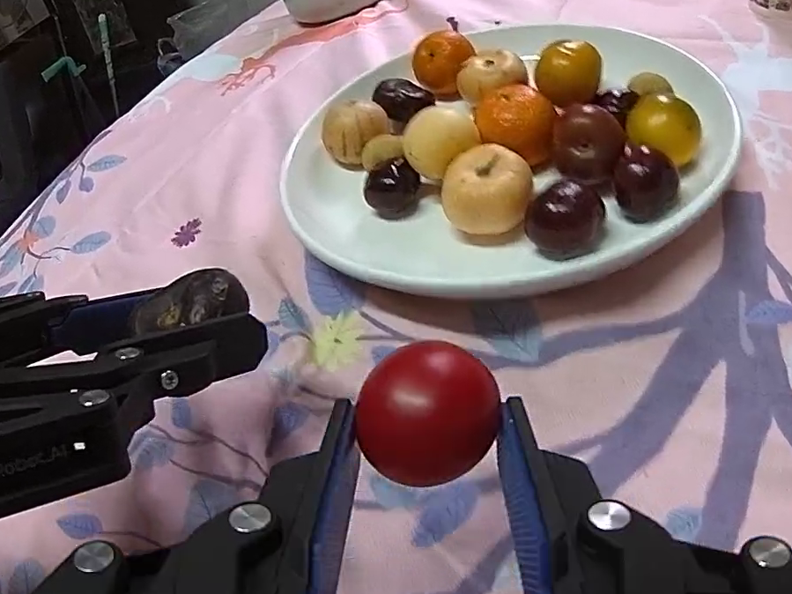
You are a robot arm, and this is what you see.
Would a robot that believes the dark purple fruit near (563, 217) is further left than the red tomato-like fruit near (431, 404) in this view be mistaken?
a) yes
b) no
a

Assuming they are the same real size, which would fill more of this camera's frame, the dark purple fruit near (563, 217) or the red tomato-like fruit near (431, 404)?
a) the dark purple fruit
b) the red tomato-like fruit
b

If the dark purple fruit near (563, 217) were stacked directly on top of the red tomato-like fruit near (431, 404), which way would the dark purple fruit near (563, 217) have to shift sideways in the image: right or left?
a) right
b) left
b

